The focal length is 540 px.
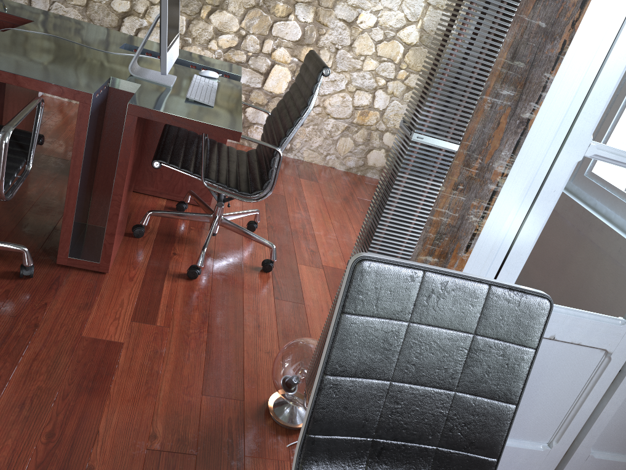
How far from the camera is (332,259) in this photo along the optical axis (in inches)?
118

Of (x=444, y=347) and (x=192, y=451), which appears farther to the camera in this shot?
(x=192, y=451)

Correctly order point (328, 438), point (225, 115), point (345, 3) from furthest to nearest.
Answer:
point (345, 3) > point (225, 115) > point (328, 438)

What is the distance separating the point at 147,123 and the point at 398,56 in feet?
6.92

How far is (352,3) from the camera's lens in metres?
3.84

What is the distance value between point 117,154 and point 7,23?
99 cm

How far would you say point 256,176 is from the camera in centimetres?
247

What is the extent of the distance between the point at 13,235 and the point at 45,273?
298mm

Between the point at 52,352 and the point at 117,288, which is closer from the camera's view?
the point at 52,352

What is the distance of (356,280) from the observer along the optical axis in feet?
3.23

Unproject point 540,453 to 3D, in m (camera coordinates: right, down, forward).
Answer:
(0.73, 0.69, 1.77)

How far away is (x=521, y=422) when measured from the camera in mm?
1720

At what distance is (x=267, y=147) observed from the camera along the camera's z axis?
8.03 feet

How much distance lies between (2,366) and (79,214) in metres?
0.70

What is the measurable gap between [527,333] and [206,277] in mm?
1643

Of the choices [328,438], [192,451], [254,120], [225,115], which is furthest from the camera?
[254,120]

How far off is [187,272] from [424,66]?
5.02 ft

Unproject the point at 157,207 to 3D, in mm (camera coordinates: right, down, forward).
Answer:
(-830, -150, 2907)

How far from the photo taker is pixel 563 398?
5.56ft

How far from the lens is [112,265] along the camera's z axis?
2.32 m

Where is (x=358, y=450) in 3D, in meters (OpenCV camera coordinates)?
(0.09, 0.42, 1.08)

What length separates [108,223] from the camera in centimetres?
215

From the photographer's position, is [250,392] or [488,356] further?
[250,392]
